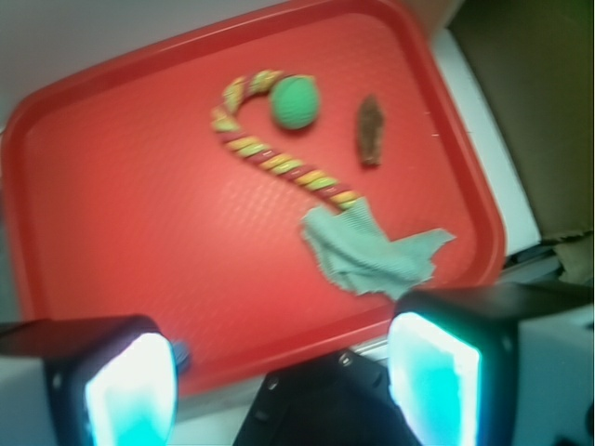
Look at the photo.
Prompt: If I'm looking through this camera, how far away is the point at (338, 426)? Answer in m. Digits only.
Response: 0.221

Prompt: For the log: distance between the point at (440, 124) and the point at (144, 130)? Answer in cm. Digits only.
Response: 26.4

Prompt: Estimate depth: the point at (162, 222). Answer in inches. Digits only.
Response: 10.4

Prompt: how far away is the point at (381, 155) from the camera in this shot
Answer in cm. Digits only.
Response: 26.5

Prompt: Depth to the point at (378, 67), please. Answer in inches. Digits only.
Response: 10.8

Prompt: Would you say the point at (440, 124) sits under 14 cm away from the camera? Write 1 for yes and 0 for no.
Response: 0

